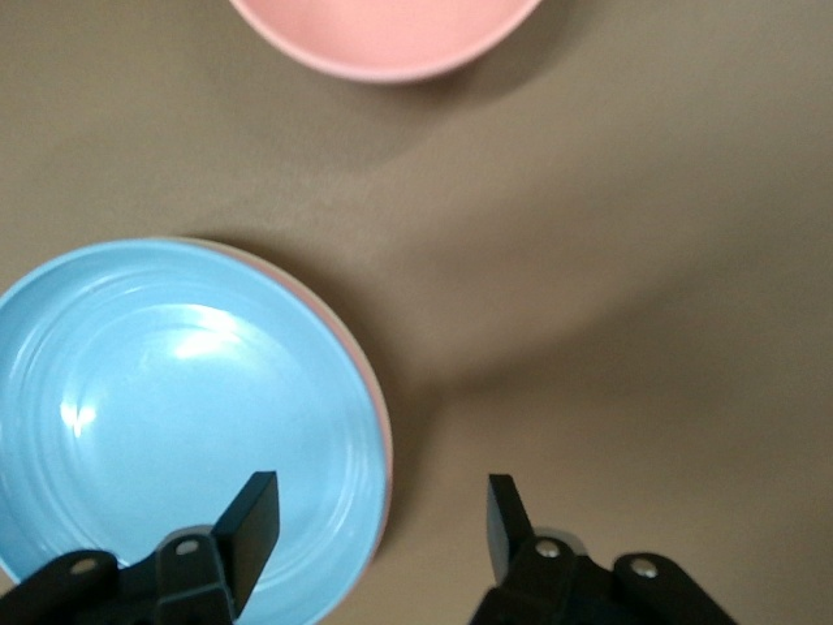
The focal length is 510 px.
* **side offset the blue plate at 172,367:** 10.9 cm to the left
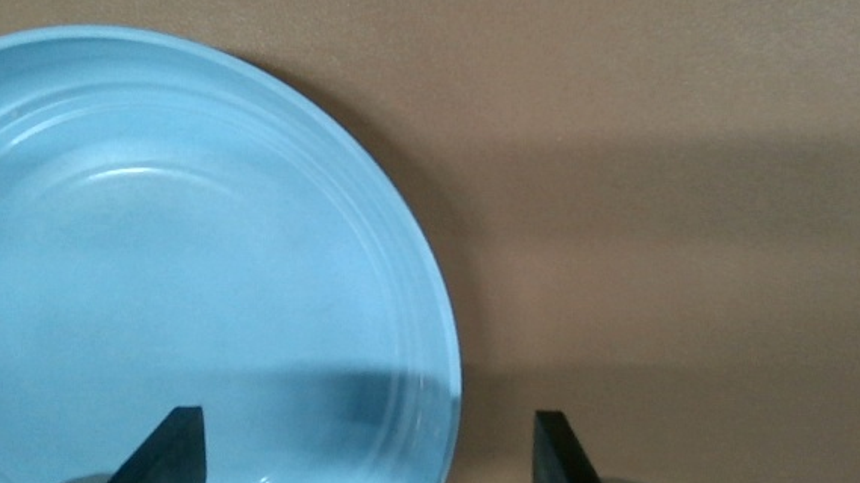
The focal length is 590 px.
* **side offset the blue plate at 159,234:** 6.9 cm to the left
